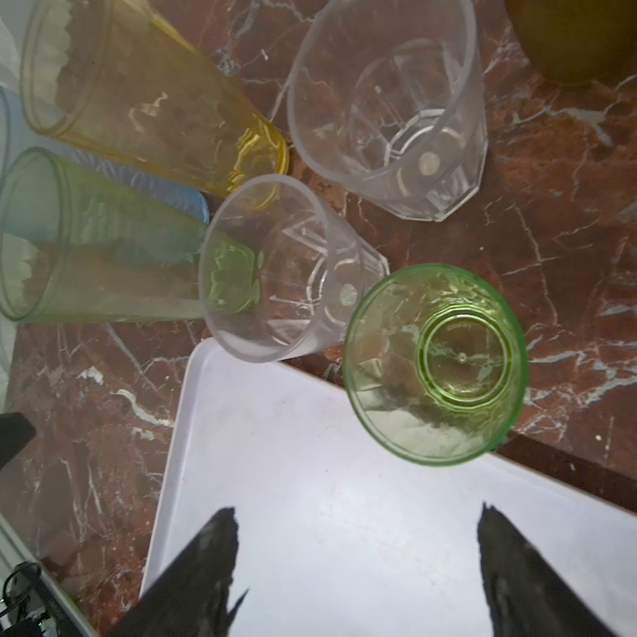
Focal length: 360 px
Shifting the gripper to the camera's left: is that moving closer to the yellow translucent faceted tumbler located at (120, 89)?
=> Yes.
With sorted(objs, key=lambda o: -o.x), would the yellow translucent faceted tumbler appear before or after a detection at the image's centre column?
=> After.
